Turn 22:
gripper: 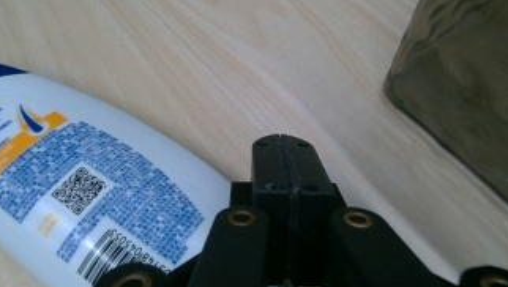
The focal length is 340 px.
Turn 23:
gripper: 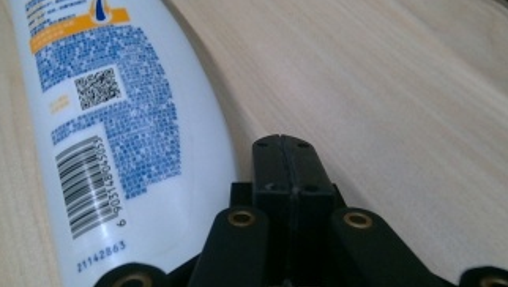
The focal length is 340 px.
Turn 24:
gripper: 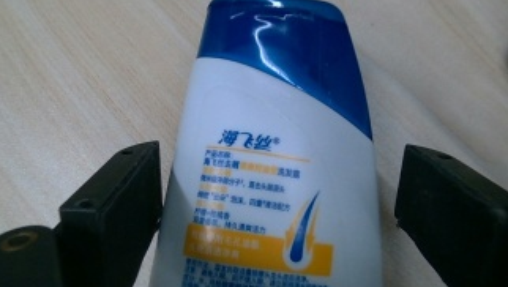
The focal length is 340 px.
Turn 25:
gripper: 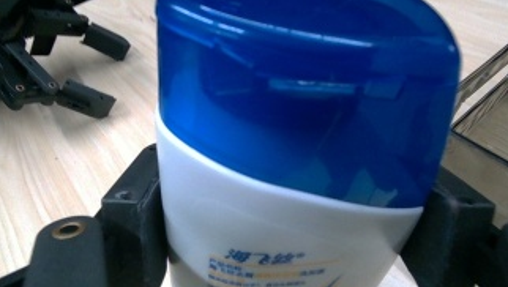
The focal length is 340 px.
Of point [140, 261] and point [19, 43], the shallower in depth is point [140, 261].
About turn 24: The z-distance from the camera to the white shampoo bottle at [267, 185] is 8.8 centimeters.
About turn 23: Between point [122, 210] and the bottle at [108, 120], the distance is 3.0 centimeters.
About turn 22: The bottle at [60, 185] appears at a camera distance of 11.4 centimeters.
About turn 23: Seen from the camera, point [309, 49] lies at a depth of 14.5 centimeters.
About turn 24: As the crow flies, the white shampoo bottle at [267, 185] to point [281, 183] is 0.4 centimeters.
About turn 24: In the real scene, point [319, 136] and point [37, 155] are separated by 10.1 centimeters, point to point.
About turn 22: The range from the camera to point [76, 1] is 19.2 centimeters.
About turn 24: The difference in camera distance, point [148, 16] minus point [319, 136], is 4.0 centimeters.
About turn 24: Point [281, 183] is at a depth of 8.8 centimeters.
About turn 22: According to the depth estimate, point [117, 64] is 16.9 centimeters from the camera.
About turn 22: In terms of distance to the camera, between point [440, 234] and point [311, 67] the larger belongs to point [311, 67].
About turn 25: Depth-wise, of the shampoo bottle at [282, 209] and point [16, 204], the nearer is the shampoo bottle at [282, 209].
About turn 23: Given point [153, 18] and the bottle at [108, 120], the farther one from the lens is point [153, 18].
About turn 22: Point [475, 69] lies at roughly 10.4 centimeters from the camera.
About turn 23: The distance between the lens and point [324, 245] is 7.5 centimeters.
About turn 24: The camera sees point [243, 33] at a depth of 8.3 centimeters.
